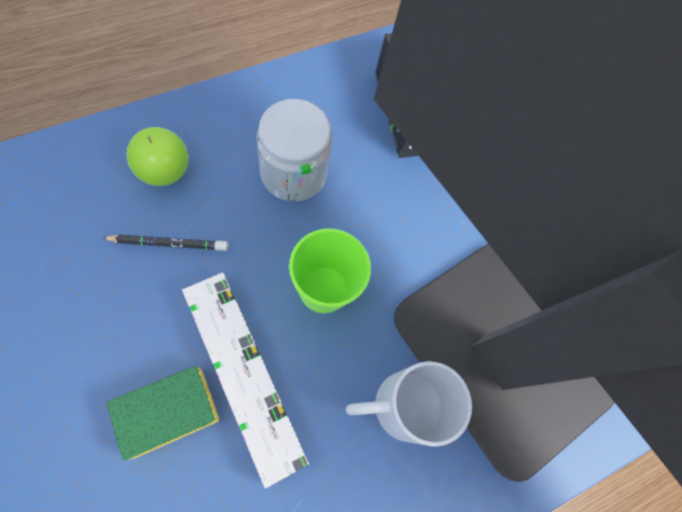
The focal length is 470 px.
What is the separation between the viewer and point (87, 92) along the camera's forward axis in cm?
137.1

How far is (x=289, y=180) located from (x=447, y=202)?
0.20 meters

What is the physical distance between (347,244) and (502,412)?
240 millimetres

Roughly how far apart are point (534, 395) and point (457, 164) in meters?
0.27

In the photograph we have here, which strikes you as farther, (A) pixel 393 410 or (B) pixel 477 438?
(B) pixel 477 438

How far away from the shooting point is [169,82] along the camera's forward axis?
4.638 feet

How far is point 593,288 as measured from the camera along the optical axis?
0.34 meters

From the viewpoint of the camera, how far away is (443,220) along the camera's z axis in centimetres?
57.1

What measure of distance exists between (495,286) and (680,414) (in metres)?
0.23

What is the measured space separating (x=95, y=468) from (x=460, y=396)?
0.35m

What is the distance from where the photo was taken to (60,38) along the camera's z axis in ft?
4.67

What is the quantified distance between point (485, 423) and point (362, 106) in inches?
16.10

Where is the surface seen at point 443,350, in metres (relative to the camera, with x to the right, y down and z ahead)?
(0.111, 0.102, 0.507)

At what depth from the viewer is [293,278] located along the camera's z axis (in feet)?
1.45

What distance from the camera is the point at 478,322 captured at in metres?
0.52

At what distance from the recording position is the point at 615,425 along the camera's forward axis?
20.14 inches

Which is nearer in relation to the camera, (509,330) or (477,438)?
(509,330)

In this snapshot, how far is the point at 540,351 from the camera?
39.8 centimetres

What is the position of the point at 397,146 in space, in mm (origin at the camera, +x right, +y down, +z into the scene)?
(71, -138, 591)

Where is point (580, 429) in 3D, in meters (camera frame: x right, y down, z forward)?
(0.252, 0.183, 0.496)
